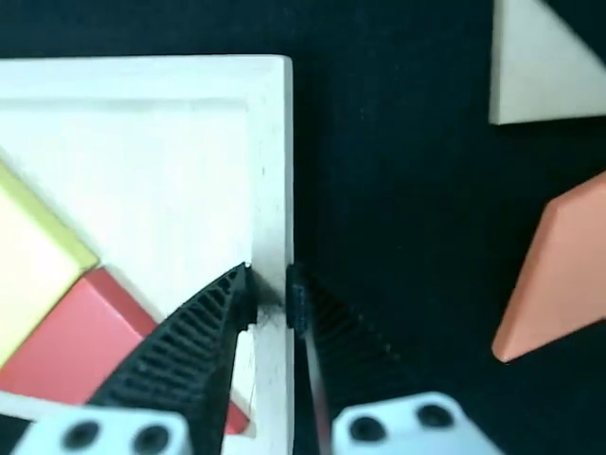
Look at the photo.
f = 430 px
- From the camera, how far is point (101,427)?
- 7.4 centimeters
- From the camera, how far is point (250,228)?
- 13.5 centimeters
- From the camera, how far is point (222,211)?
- 13.5 centimeters
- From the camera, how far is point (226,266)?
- 14.0 centimeters
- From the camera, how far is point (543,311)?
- 12.3 centimeters
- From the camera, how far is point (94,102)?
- 13.2 centimeters
